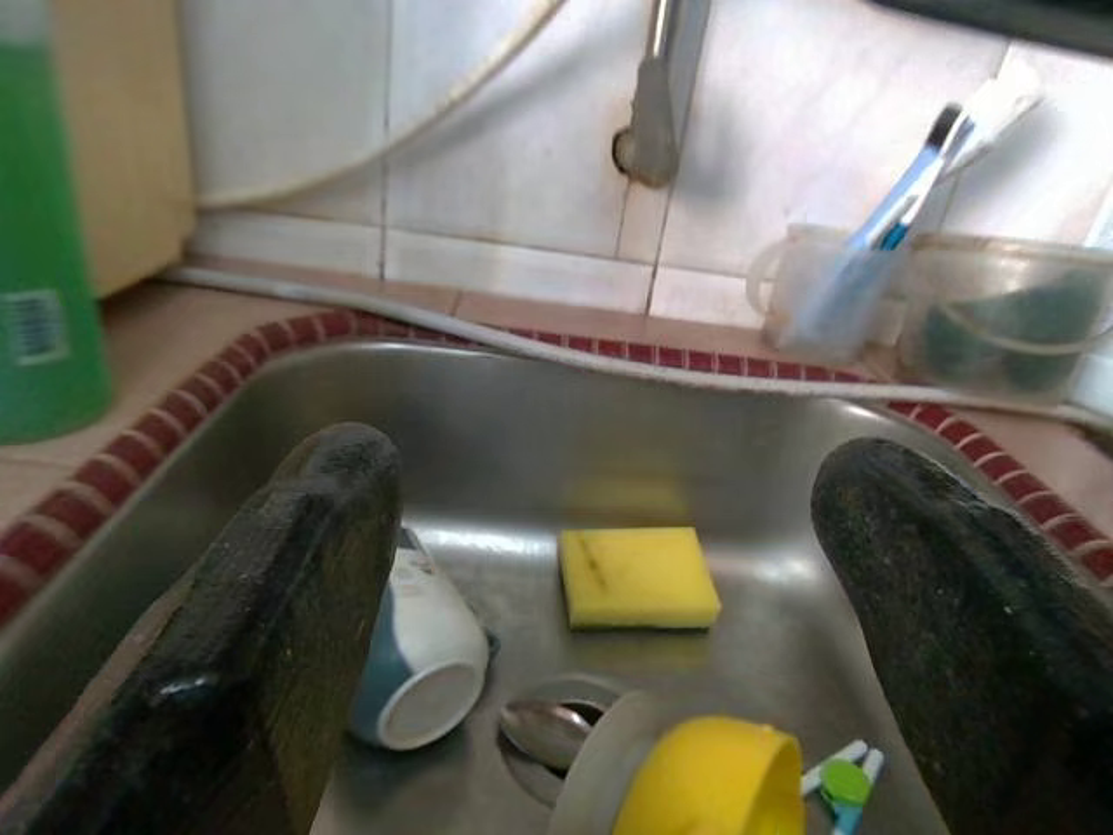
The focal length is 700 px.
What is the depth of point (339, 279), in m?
0.469
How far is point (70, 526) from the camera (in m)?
0.226
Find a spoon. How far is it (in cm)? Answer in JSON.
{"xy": [552, 731], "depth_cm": 36.4}
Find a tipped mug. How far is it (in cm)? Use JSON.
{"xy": [419, 654], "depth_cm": 31.7}
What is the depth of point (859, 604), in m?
0.091
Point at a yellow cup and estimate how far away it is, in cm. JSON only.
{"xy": [703, 790], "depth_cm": 23.8}
